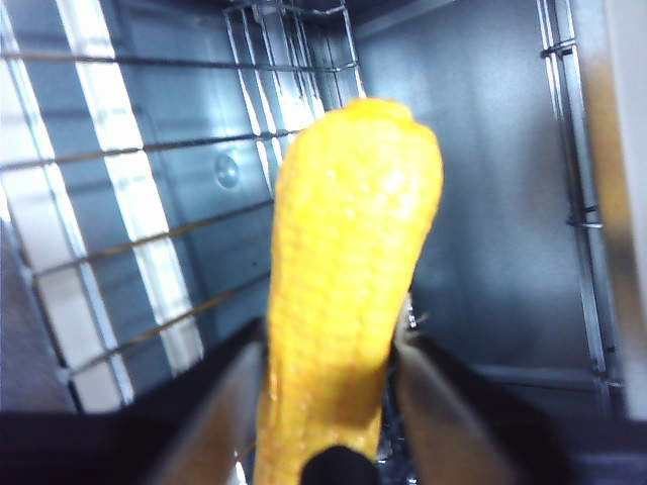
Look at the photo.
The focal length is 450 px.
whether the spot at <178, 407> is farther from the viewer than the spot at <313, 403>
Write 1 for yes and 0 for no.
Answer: 0
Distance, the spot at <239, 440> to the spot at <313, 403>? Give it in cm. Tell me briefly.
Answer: Approximately 2.0 cm.
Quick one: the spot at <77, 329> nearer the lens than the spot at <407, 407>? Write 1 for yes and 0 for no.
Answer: 0
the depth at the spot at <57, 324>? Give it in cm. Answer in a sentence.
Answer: It's 17.2 cm away.
